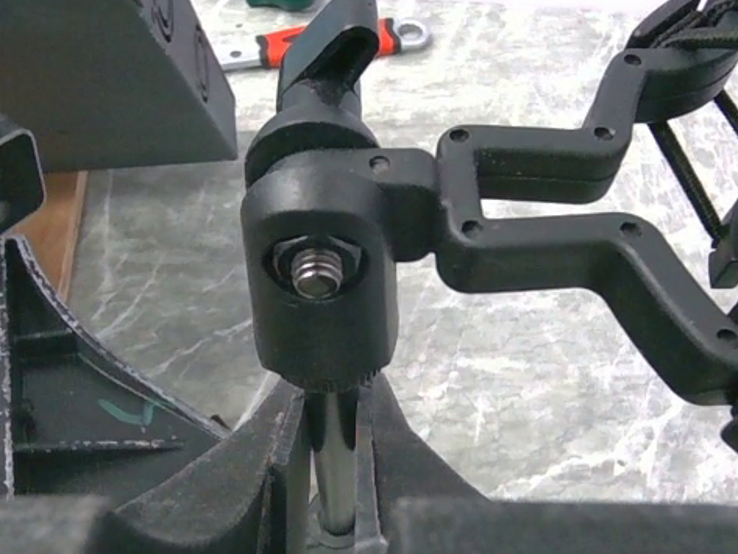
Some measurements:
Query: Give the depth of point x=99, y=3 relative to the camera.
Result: 8.4 in.
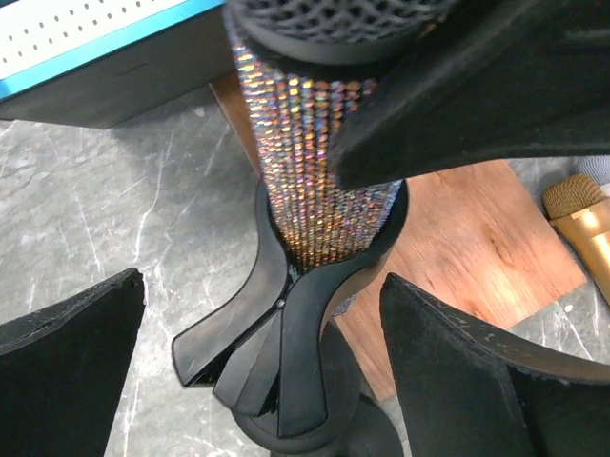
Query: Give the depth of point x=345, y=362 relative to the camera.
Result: 13.5 in.
